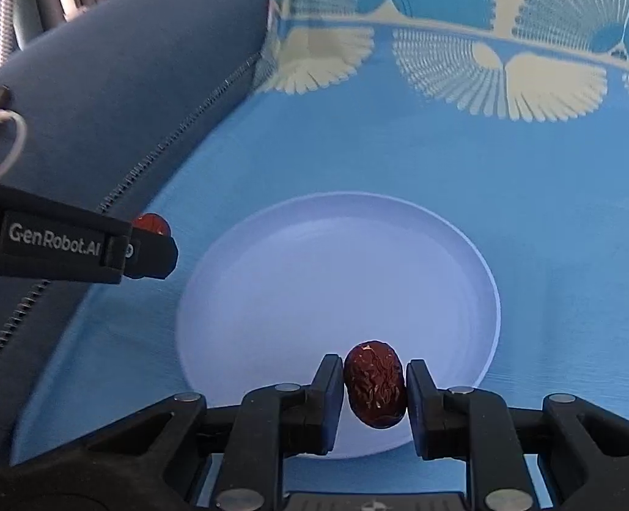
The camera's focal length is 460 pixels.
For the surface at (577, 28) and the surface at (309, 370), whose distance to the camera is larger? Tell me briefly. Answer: I'd go with the surface at (577, 28).
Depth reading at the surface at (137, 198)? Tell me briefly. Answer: Maybe 383 millimetres.
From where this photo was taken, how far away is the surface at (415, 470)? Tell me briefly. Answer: The camera is 218 millimetres from the surface at (415, 470).
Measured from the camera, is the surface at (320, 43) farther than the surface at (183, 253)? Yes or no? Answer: Yes
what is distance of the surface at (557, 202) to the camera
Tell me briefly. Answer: The camera is 340 millimetres from the surface at (557, 202).
